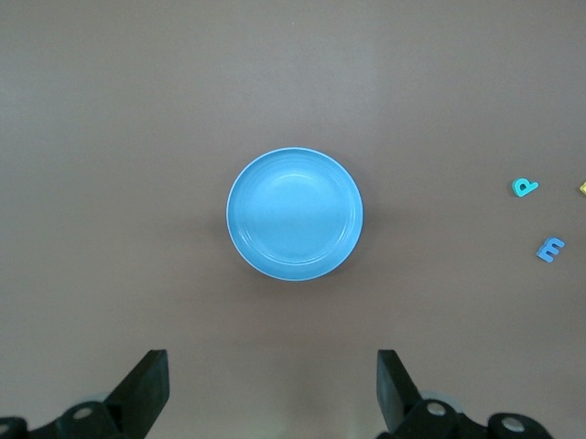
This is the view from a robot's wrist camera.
**Before I do anything, I need to know how wide the blue plate is. I need it in centimetres.**
19.5

**camera to the blue plate distance pls
I need it in centimetres.**
52.7

